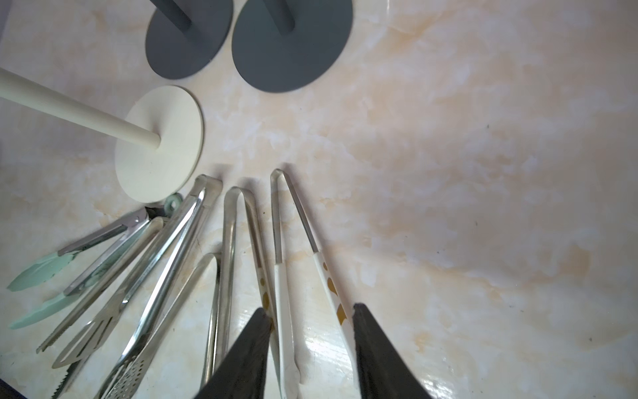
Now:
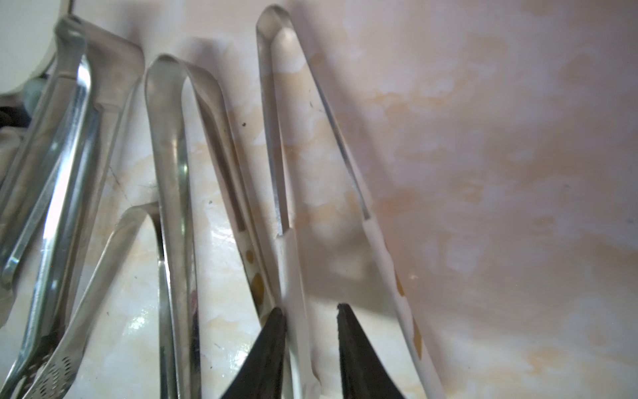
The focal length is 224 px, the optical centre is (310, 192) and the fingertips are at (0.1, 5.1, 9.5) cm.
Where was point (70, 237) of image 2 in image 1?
[169, 278]
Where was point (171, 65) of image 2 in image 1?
[235, 189]
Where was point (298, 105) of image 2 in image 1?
[288, 204]
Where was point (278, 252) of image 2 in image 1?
[275, 276]
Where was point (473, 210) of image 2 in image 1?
[368, 250]
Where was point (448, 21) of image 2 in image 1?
[345, 170]
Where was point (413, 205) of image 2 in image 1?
[341, 249]
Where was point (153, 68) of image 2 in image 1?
[228, 191]
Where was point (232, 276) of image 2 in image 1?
[251, 295]
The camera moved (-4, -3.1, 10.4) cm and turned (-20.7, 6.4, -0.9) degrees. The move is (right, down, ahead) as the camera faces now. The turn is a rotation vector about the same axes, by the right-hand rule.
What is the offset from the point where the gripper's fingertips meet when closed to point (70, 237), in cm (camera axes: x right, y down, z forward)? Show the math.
In image 1: (169, 278)
Lens distortion: small
Corrected for the turn = (169, 278) rotated by (20.7, -6.4, 0.9) degrees = (142, 194)
Disparity in x = 142 - 70 = 72 px
Pixels from centre = 142 - 310 = -168 px
Depth = (focal length * move right - pixels from centre * move ahead) / disparity = (224 * (-4) - (-168) * 10.4) / 72 = (-896 - (-1747.2)) / 72 = 851.2 / 72 = 11.8 cm
Right of the camera = (x - centre x) * depth / focal length = (70 - 310) * 11.8 / 224 = -12.6 cm
Down from the camera = (y - centre y) * depth / focal length = (237 - 192) * 11.8 / 224 = 2.4 cm
Offset = (right, down, depth) - fingertips = (-12.6, 2.4, 11.8) - (0.1, 5.1, 9.5) = (-12.7, -2.7, 2.3) cm
If I closed now, would that point be between the fingertips? no
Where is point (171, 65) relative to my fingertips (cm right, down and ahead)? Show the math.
In image 1: (235, 189)
Lens distortion: small, but non-square pixels can throw off triangulation
Depth ≈ 9.6 cm
Right of the camera ≈ -6.0 cm
Down from the camera ≈ -5.1 cm
Offset = (right, down, depth) - fingertips = (-6.0, -5.1, 9.6) - (0.1, 5.1, 9.5) = (-6.1, -10.2, 0.1) cm
If I closed now, would that point be between the fingertips? no
